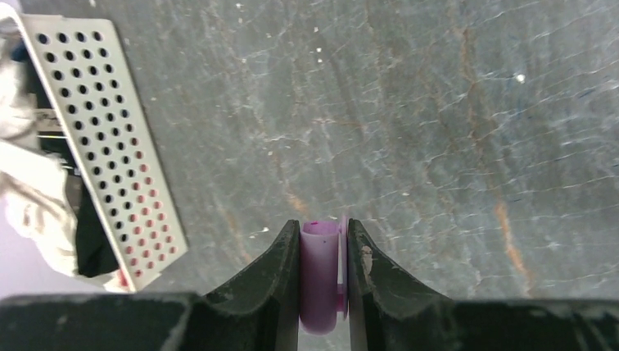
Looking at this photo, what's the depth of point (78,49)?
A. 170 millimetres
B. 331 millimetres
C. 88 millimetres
B. 331 millimetres
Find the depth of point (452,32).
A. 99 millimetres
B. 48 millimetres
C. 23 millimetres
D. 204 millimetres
D. 204 millimetres
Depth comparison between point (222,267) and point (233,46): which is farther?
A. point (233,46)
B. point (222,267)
B. point (222,267)
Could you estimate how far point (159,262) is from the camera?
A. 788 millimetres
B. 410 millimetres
B. 410 millimetres
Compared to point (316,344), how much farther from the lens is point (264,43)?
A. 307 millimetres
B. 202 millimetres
B. 202 millimetres
